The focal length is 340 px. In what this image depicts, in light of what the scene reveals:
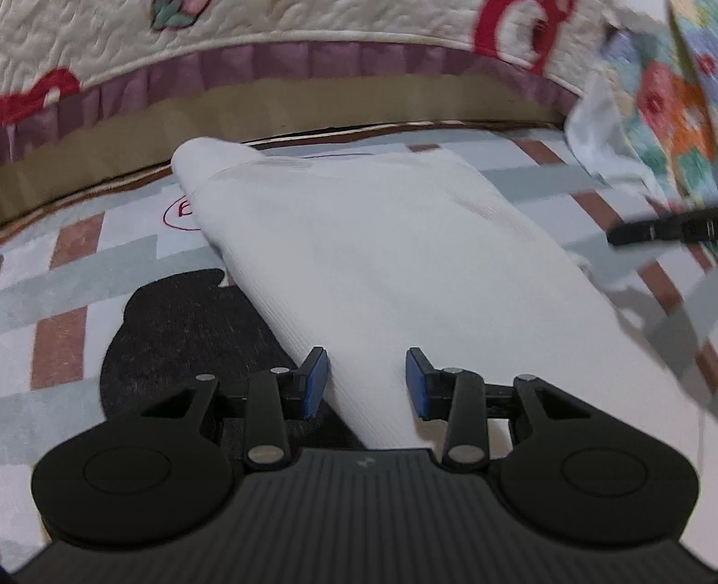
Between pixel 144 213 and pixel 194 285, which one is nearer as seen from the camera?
pixel 194 285

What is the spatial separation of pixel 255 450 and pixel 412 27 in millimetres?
441

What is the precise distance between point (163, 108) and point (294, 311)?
30.7 centimetres

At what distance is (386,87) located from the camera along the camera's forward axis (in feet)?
1.251

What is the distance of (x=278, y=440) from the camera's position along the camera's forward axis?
0.069 metres

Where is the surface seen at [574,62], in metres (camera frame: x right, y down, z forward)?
(0.369, -0.388, 0.398)

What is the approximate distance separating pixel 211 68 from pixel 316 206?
21.8 cm

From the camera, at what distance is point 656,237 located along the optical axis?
16.0 cm

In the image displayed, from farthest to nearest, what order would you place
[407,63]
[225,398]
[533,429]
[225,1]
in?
[407,63] > [225,1] > [225,398] > [533,429]

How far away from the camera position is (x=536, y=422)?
7.0 cm

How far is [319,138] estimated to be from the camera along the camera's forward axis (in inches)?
15.57

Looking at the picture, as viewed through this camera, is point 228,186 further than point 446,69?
No

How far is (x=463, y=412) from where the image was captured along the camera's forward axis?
0.263ft

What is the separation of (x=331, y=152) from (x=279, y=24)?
166mm

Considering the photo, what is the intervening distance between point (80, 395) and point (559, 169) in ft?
2.025

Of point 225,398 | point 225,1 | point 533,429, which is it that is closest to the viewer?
point 533,429

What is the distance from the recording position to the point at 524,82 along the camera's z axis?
0.368m

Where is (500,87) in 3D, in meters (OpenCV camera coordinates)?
(0.214, -0.309, 0.421)

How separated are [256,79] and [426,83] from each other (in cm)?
22.3

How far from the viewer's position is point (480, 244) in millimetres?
246

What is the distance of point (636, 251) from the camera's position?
1.095ft

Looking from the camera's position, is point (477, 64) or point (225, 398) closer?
point (225, 398)

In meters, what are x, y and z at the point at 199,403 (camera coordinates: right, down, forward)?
(-0.041, 0.029, 0.079)
